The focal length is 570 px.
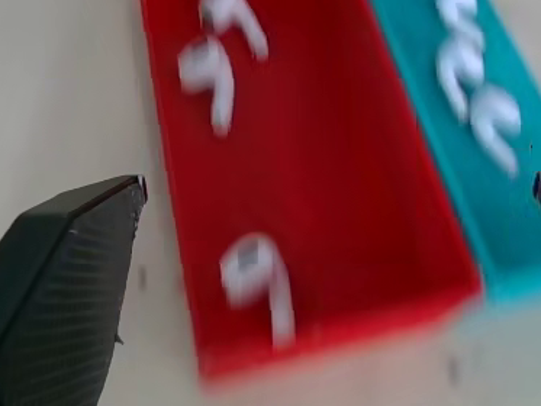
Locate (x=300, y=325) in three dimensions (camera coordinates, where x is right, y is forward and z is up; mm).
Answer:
(10, 179, -37)

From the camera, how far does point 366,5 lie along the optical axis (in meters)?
0.201

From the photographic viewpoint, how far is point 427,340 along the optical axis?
0.593 ft

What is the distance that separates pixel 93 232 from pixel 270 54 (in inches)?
6.27

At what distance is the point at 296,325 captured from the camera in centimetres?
17.9

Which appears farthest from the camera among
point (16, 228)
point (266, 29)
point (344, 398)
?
point (266, 29)

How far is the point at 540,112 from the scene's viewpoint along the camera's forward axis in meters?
0.223

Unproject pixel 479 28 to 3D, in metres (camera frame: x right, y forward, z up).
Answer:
(0.092, 0.240, 0.077)

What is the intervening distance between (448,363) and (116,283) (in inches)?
4.76

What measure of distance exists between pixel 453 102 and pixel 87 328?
0.591 ft

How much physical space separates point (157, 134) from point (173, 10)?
0.057 meters

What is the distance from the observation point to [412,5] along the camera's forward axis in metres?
0.245

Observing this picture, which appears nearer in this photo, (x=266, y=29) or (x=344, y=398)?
(x=344, y=398)

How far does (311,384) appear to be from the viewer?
6.83 inches

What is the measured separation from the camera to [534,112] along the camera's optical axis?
223 mm

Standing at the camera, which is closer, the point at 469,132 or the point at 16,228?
the point at 16,228

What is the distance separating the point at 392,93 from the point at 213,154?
0.065 meters

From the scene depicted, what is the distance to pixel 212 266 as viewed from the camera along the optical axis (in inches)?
7.26

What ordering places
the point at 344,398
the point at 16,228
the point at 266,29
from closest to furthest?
1. the point at 16,228
2. the point at 344,398
3. the point at 266,29

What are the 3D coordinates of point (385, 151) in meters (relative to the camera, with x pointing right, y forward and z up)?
(0.040, 0.196, 0.018)

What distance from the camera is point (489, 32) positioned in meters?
0.240

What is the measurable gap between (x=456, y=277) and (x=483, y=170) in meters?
0.062

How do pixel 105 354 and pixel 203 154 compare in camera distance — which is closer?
pixel 105 354
